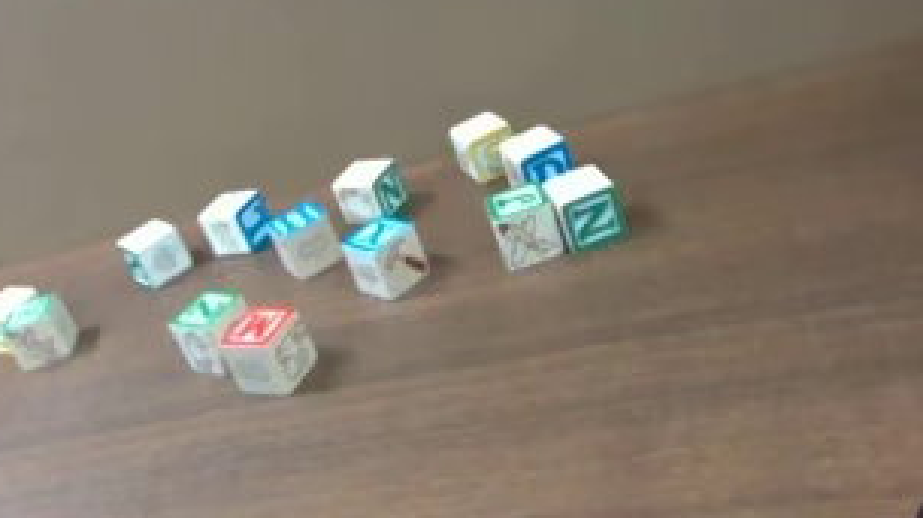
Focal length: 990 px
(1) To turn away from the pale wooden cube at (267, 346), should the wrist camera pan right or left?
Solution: right
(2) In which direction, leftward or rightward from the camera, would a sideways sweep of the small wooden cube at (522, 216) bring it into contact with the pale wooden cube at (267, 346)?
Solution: leftward
